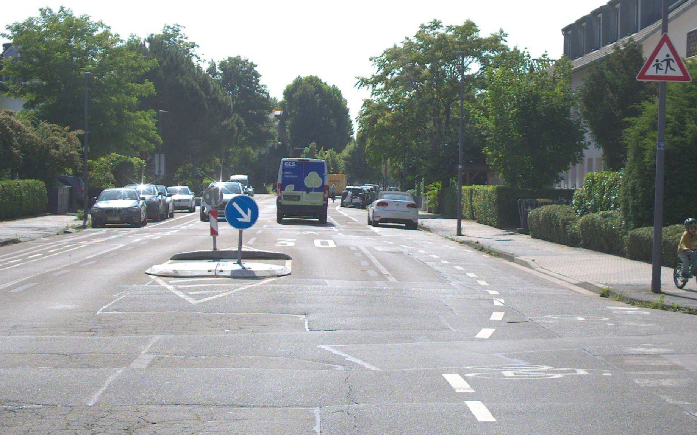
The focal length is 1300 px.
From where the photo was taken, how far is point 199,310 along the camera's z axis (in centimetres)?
1562

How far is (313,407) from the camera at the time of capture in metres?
9.01

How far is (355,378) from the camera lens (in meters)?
10.3

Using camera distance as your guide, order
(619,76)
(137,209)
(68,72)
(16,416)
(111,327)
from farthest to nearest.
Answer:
1. (68,72)
2. (137,209)
3. (619,76)
4. (111,327)
5. (16,416)

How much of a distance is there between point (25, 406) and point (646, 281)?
14066mm

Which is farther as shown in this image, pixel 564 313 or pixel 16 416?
pixel 564 313

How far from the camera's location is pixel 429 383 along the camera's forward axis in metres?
10.0

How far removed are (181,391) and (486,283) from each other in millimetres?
11728

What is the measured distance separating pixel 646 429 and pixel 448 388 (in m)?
1.91

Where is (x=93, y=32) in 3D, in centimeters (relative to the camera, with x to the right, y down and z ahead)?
(-1378, -994, 7000)

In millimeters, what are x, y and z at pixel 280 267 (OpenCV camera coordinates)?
(-1148, 831, 21855)

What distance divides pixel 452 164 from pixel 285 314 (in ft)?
166

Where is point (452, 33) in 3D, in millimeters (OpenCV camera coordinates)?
(5407, -9580, 67730)

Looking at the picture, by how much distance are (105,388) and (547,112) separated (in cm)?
3866

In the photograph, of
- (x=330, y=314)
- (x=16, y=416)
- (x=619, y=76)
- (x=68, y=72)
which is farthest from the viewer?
(x=68, y=72)

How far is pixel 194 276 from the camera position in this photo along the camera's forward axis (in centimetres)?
2071

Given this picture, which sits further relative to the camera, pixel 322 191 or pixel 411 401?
pixel 322 191

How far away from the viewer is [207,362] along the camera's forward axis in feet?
36.6

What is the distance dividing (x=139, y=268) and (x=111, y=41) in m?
48.0

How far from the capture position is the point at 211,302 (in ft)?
54.0

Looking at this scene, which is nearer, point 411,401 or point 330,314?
point 411,401

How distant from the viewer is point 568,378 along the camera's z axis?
10.5 metres

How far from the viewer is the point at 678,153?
89.4 feet
